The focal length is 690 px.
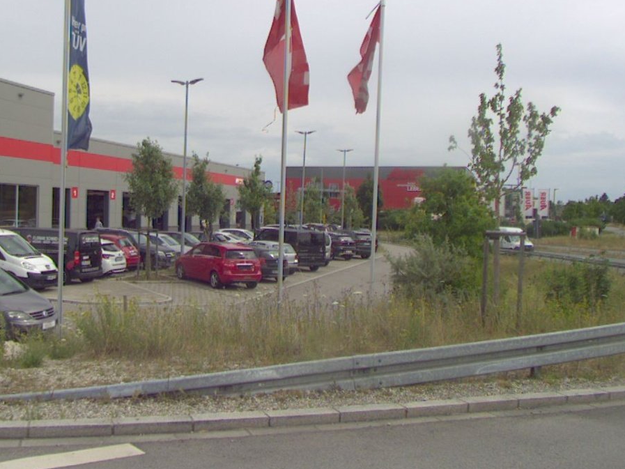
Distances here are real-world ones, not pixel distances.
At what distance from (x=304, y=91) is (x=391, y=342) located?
7532 mm

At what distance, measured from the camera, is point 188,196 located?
32.4m

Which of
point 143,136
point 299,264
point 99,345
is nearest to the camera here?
point 99,345

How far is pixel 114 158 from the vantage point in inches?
1940

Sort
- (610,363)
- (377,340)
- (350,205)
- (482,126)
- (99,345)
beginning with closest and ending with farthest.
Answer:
(610,363), (99,345), (377,340), (482,126), (350,205)

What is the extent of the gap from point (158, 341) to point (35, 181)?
3427 centimetres

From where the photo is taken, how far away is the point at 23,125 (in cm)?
3734

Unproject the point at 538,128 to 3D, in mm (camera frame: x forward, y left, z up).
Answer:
(13142, -3868, 1784)

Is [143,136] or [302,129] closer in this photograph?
[143,136]

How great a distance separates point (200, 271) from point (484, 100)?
580 inches

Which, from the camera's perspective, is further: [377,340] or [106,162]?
[106,162]

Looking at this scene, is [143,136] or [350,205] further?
[350,205]

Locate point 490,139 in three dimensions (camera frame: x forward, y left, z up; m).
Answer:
(13.00, -3.04, 1.61)

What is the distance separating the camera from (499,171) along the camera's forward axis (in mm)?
12980

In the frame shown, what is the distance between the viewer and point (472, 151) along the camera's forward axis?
1302 cm

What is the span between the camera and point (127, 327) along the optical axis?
814 centimetres

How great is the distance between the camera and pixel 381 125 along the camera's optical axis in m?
17.1

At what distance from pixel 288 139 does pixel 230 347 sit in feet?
19.5

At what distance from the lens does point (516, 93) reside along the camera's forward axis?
12639mm

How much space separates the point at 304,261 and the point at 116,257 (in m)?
11.0

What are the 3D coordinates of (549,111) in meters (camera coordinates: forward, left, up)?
(13.27, -4.08, 2.09)

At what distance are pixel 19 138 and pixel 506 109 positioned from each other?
31.0 meters

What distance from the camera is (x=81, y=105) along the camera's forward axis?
1318 cm
